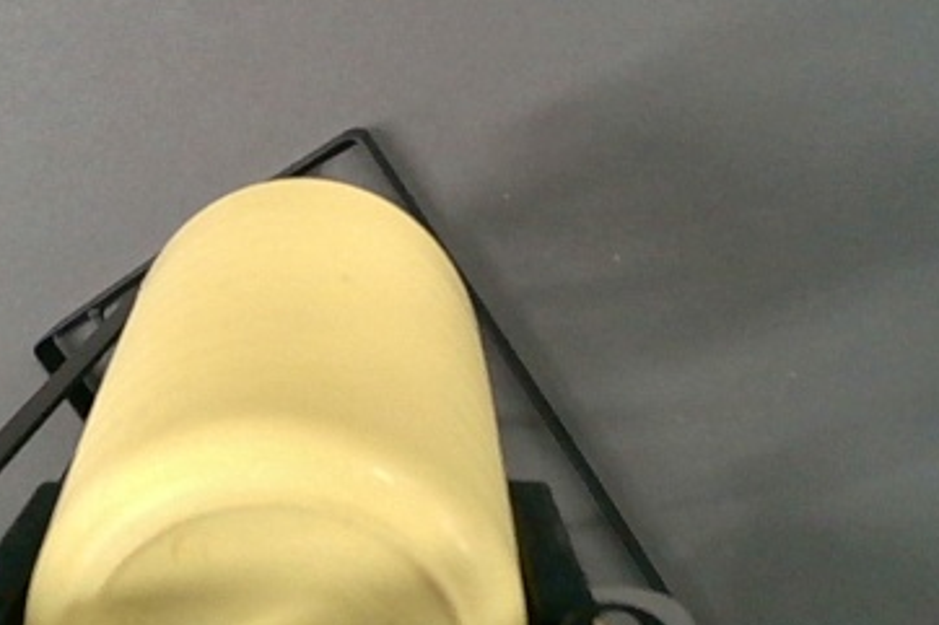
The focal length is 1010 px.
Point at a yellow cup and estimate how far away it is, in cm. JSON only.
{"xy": [276, 597], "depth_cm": 10.7}
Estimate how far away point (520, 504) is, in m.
0.146
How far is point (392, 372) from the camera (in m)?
0.126
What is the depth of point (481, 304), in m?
0.311
